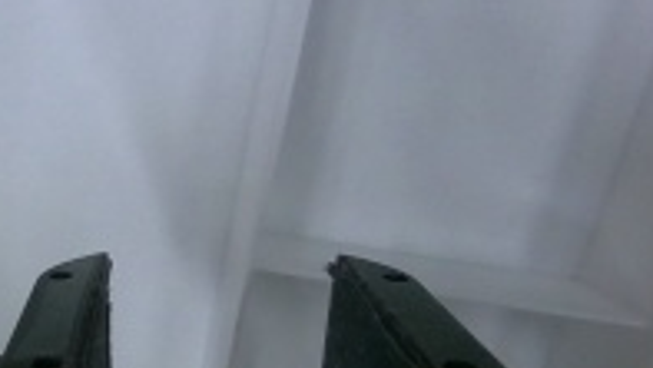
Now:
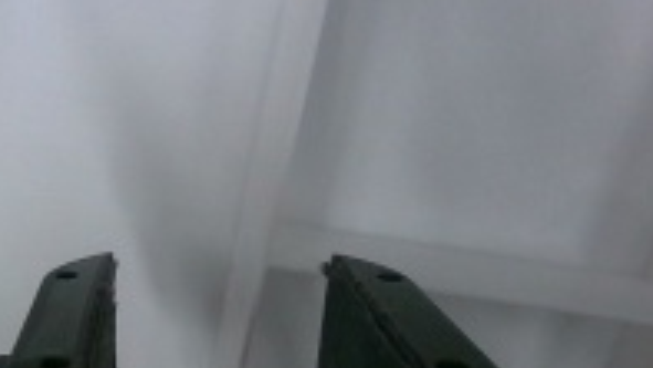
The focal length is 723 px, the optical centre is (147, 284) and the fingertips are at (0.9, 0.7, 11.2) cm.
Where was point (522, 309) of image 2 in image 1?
[476, 307]
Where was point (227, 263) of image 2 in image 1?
[220, 265]
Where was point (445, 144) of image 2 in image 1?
[408, 160]
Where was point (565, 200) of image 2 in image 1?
[510, 210]
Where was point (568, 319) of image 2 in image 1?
[514, 316]
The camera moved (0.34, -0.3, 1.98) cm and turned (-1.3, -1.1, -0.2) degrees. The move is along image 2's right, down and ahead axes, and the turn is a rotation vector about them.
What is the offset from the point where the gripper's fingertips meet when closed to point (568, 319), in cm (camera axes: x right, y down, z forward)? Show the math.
In image 1: (514, 316)
Lens distortion: small
With the camera's turn undone = (514, 316) rotated by (1.3, 1.1, 0.2) degrees = (531, 301)
Disparity in x = 531 - 568 = -37 px
Pixels from centre = 531 - 147 = 384 px
Depth = (focal length × move right - pixels from centre × move ahead) / disparity = (723 × 0.34 - 384 × 1.98) / (-37) = (245.82 - 760.32) / (-37) = -514.5 / (-37) = 13.9 cm
Right of the camera = (x - centre x) × depth / focal length = (568 - 147) × 13.9 / 723 = 8.1 cm
Down from the camera = (y - centre y) × depth / focal length = (319 - 284) × 13.9 / 723 = 0.7 cm
Offset = (right, down, depth) - fingertips = (8.1, 0.7, 13.9) - (0.9, 0.7, 11.2) = (7.2, 0.0, 2.7) cm
Is that point where the fingertips would close? no
